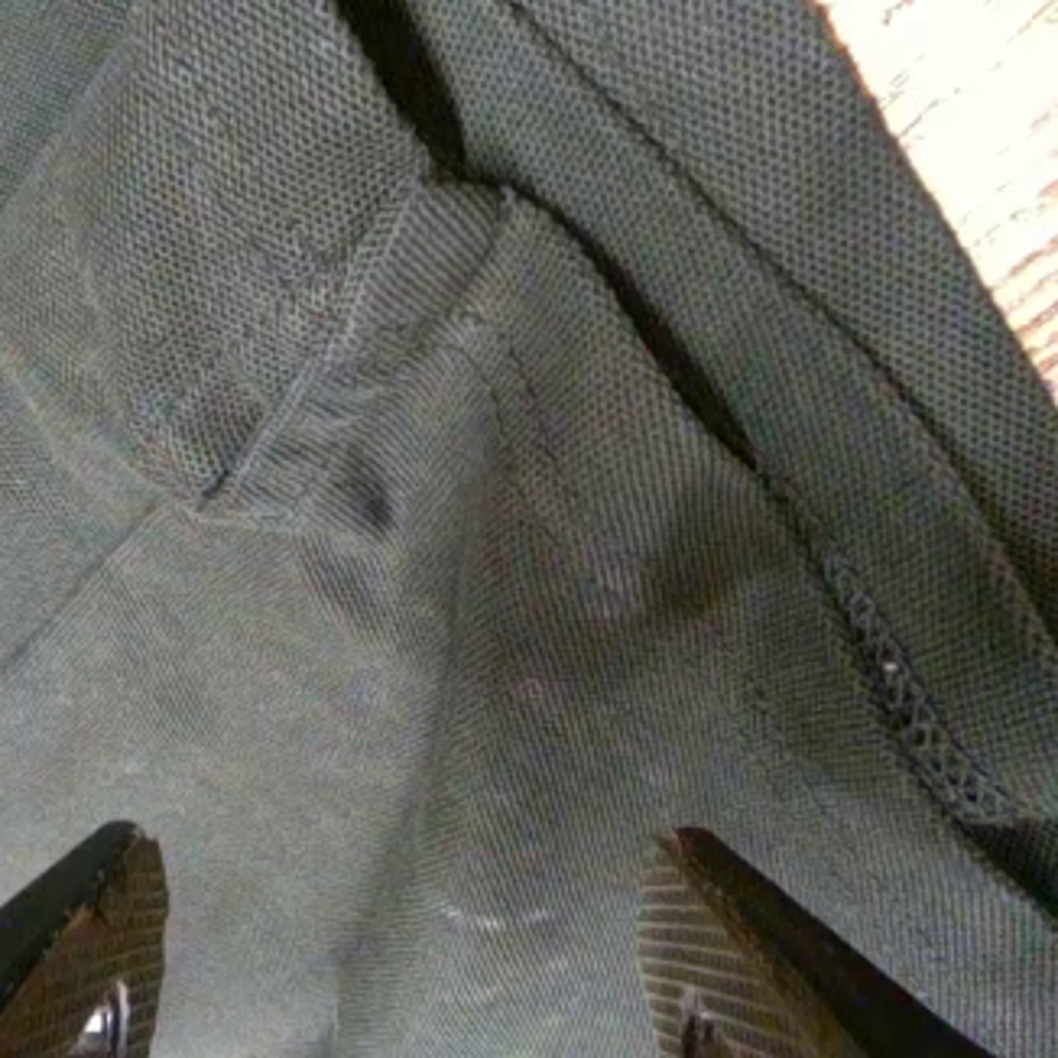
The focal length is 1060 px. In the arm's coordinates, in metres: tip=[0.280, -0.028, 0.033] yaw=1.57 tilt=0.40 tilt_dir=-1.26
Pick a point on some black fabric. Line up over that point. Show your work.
Black fabric: pixel (173, 384)
Going straight down, the gripper lands at: (526, 626)
Error right in the image ≈ -0.045 m
Error up in the image ≈ 0.024 m
Image right, in the arm's axes = (cos(yaw), sin(yaw)) = (cos(1.57), sin(1.57)) = (0.001, 1.000)
Image up, in the arm's axes = (-sin(yaw), cos(yaw)) = (-1.000, 0.001)
Move = error right × image right + error up × image up = -0.045 × (0.001, 1.000) + 0.024 × (-1.000, 0.001) = (-0.024, -0.045) m
Goal = tip + move = (0.280, -0.028) + (-0.024, -0.045) = (0.256, -0.073) m
Length of the move = √((-0.024)² + (-0.045)²) = 0.051 m
Lined up already (within 0.02 m)? 0.051 ≥ 0.02, so no
